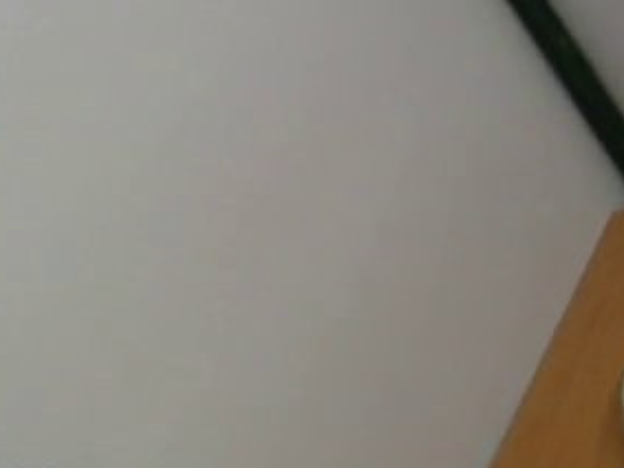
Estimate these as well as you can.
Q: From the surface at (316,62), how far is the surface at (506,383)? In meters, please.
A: It comes to 0.341 m.
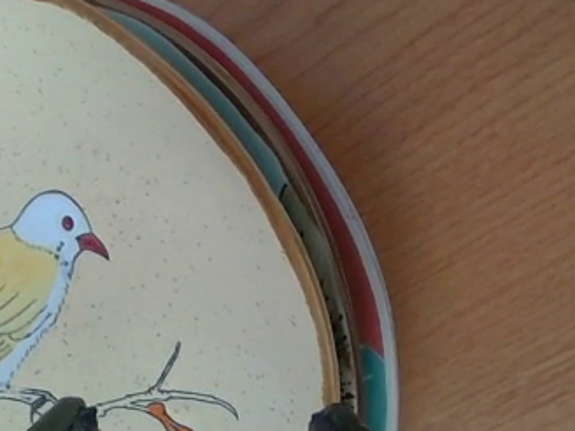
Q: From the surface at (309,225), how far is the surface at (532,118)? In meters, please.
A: It comes to 0.063 m.
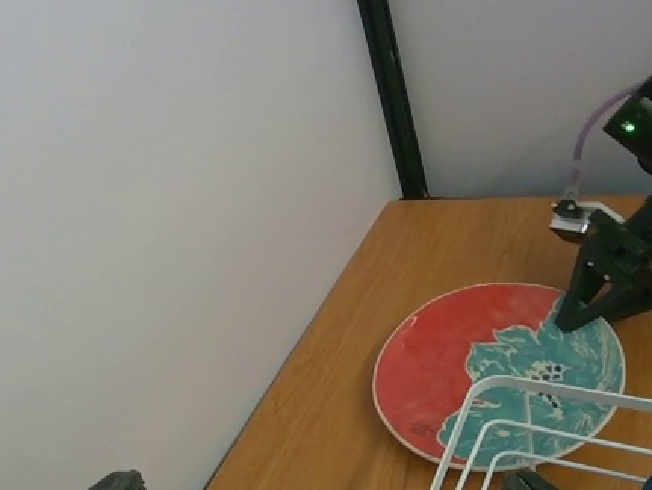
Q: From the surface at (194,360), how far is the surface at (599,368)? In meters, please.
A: It comes to 0.354 m.
